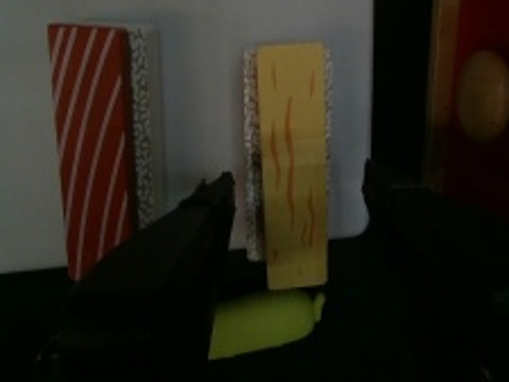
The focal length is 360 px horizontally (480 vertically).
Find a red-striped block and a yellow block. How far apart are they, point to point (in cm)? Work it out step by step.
Red-striped block: pixel (91, 64), depth ≈ 12.9 cm
Yellow block: pixel (290, 77), depth ≈ 13.9 cm
Gap in the image plane ≈ 7.3 cm
Depth gap = 13.9 - 12.9 = 1.0 cm
Distance = √(gap in the image plane² + depth gap²) = √(7.3² + 1.0²) = 7.4 cm
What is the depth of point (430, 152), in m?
0.178
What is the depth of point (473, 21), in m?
0.152
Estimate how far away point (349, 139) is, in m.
0.177
